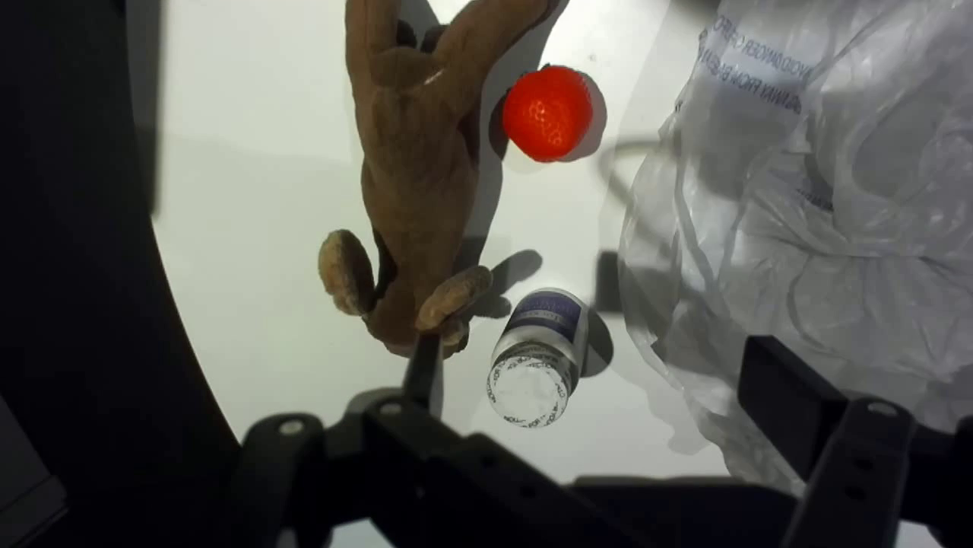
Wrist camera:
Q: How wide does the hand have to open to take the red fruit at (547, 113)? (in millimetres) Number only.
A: 44
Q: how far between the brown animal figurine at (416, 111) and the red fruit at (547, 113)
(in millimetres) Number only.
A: 65
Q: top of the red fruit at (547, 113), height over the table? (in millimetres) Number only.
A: 44
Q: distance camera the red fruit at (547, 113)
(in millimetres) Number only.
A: 260
